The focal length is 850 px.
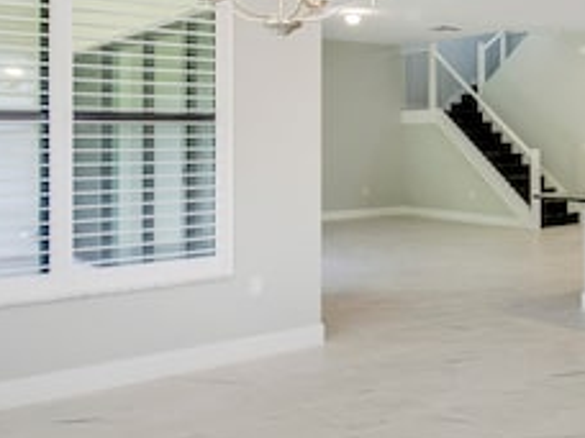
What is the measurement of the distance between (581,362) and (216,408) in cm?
206

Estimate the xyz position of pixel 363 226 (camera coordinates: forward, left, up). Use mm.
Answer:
(12386, -1053, -106)

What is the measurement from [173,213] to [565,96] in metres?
8.91

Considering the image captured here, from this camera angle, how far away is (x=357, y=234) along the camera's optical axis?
37.7ft

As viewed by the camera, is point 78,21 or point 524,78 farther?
point 524,78

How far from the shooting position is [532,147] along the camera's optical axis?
12877 mm

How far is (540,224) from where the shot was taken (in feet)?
37.6

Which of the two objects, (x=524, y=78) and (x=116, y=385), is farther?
(x=524, y=78)

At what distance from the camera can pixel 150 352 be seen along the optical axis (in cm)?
507

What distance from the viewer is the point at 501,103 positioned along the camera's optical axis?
13.5 m

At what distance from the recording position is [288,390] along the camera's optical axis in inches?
184

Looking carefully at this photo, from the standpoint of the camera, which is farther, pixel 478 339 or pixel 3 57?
pixel 478 339

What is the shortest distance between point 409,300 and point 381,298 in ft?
0.86

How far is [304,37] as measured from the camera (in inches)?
210

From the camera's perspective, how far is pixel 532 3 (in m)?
9.45

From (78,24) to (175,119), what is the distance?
71 cm

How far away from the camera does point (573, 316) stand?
238 inches

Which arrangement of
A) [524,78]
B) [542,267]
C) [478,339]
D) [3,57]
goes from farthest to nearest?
[524,78], [542,267], [478,339], [3,57]

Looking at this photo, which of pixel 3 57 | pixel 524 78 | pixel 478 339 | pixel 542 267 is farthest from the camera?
pixel 524 78

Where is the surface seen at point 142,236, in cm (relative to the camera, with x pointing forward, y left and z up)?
(499, 78, -8)

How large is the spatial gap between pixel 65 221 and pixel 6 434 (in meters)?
1.06

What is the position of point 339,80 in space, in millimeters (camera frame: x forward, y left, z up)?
(13182, -758, 2155)

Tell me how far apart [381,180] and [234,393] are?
938 centimetres
